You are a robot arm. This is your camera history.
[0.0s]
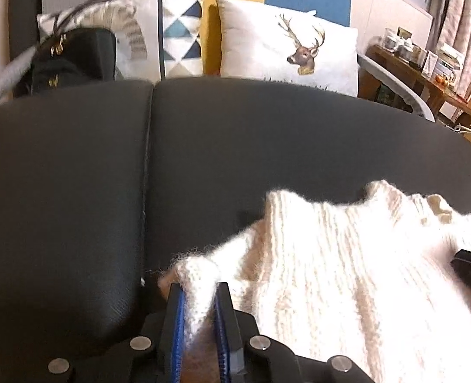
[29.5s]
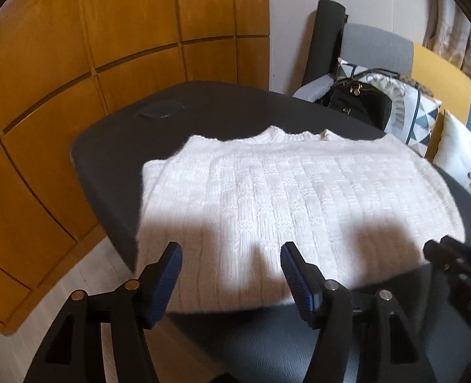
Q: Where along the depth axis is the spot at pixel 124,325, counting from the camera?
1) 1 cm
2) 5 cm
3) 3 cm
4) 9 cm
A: 2
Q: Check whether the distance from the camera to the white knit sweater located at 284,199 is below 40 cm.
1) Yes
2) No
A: 1
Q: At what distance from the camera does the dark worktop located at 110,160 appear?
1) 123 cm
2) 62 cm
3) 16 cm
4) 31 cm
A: 4
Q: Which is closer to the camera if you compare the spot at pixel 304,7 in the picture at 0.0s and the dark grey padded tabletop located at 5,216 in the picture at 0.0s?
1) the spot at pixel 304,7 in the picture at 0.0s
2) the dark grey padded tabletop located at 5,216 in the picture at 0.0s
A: 2
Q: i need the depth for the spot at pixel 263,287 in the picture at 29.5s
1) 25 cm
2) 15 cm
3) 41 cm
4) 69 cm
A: 2
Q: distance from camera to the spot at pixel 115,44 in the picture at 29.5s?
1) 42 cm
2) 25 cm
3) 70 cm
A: 1
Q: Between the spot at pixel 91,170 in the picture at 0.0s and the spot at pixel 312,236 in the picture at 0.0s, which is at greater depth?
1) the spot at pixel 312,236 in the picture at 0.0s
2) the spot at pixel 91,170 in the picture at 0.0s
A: 2
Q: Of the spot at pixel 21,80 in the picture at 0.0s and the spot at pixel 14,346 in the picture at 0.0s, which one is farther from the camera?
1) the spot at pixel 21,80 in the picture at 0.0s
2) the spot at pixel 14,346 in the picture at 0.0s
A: 1
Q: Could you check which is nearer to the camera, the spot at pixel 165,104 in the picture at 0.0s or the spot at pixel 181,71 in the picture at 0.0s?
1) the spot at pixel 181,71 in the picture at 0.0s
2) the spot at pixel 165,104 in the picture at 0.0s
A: 2
